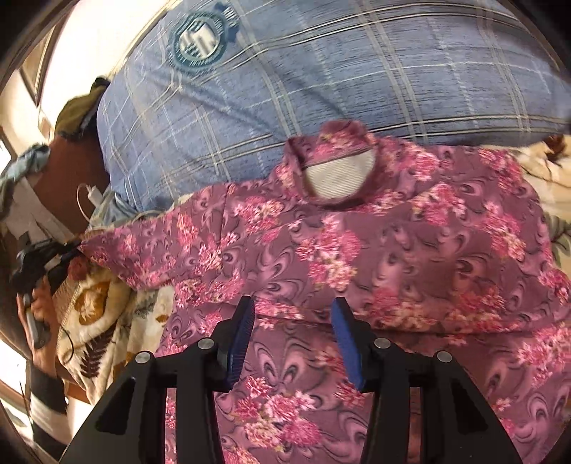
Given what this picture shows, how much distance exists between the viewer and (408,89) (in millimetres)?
171

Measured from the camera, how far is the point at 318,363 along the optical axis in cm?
14.3

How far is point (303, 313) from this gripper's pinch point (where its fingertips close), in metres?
0.044

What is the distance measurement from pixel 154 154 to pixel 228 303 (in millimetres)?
338

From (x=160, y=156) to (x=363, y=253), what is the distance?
1.285 feet

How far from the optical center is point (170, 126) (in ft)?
0.999

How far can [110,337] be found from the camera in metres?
0.282

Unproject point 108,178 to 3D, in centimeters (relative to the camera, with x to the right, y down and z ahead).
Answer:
(-50.7, -18.4, 45.1)

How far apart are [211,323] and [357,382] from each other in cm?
17.9

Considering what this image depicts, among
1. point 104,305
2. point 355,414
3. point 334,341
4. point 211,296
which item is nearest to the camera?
point 355,414

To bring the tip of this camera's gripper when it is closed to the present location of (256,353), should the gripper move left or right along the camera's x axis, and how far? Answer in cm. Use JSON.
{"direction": "left", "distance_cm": 2.7}

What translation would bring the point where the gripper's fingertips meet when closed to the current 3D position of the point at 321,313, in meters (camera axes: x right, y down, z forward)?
(0.025, 0.017, 0.033)

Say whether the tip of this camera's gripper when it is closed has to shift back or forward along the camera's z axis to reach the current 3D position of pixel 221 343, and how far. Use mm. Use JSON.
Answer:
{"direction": "back", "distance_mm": 52}

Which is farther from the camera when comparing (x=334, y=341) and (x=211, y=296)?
(x=211, y=296)

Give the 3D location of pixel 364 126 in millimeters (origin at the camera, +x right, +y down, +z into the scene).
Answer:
(83, -126, 203)

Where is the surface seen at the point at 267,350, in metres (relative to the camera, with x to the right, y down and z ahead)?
(-0.016, 0.087, 0.166)

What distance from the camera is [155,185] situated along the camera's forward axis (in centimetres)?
39.4

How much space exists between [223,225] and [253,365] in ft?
0.592

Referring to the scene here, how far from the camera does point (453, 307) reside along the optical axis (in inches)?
4.68

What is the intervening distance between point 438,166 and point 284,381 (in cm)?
23.7

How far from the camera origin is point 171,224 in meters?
0.353

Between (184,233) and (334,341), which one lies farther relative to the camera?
(184,233)

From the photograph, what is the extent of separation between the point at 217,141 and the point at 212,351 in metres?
0.306

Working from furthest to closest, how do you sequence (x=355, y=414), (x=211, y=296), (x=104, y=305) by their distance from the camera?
(x=104, y=305)
(x=211, y=296)
(x=355, y=414)

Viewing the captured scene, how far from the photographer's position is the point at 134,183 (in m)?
0.412

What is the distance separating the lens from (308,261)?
0.189 m

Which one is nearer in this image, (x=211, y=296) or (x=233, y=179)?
(x=211, y=296)
